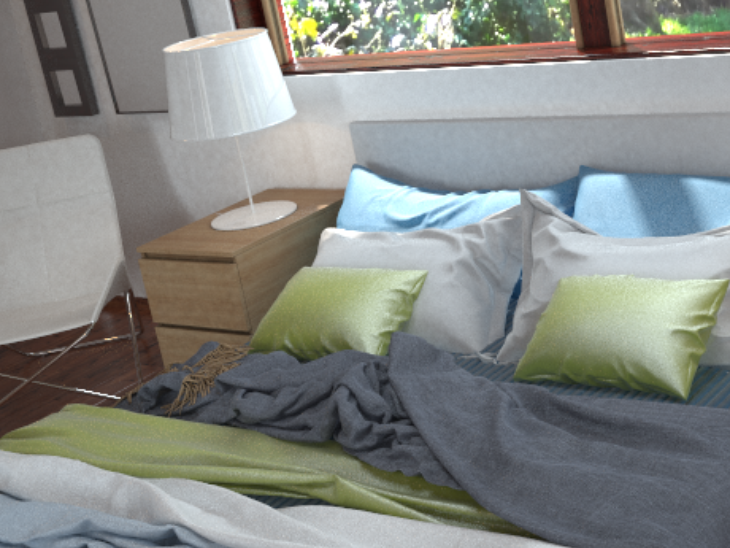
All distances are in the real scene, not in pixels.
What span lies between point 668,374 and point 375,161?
1703 mm

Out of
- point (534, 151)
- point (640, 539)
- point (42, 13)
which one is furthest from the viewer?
point (42, 13)

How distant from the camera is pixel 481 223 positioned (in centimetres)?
379

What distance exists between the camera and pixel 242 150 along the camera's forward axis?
4966mm

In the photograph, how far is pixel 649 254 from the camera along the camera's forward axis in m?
3.33

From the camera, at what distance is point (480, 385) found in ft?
10.0

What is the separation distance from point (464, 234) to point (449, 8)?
0.89 m

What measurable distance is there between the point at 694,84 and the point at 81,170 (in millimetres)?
2284

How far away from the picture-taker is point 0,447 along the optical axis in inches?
136

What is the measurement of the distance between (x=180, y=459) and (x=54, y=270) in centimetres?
195

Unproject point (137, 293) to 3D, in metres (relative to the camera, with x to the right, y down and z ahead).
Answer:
(-0.89, 0.07, 5.64)

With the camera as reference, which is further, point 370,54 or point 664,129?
point 370,54

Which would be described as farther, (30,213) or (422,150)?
(30,213)

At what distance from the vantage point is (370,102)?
4497mm

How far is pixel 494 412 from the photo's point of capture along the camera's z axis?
9.42 ft

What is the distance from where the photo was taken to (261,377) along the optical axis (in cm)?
339

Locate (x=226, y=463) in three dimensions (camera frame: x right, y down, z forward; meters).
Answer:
(-0.30, 0.41, 3.13)

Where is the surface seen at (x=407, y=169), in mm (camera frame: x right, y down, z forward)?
(135, -337, 4450)

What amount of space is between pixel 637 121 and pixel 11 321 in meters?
2.28

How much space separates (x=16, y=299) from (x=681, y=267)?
259cm

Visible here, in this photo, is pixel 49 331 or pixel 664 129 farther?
pixel 49 331

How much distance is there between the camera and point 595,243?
349 cm

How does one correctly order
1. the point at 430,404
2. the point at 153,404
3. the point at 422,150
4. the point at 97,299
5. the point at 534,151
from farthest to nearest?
the point at 97,299
the point at 422,150
the point at 534,151
the point at 153,404
the point at 430,404
